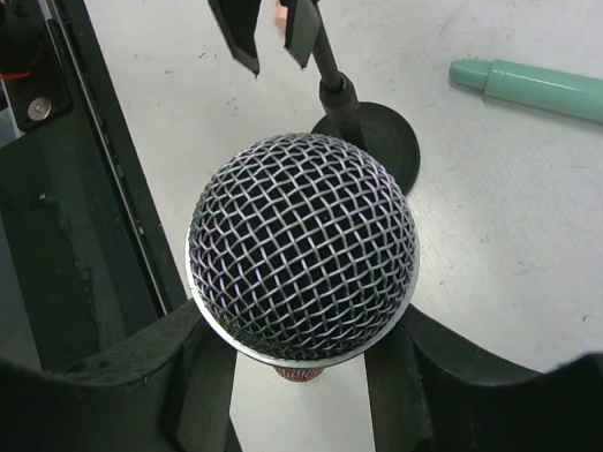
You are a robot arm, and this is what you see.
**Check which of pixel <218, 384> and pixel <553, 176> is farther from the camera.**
Pixel <553, 176>.

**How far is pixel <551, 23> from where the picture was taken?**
427 millimetres.

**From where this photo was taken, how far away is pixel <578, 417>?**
38 millimetres.

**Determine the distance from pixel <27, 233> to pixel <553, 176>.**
534 millimetres.

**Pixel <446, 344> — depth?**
87 millimetres.

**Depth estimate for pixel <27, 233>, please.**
495 millimetres.

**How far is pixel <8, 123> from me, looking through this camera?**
538 millimetres.

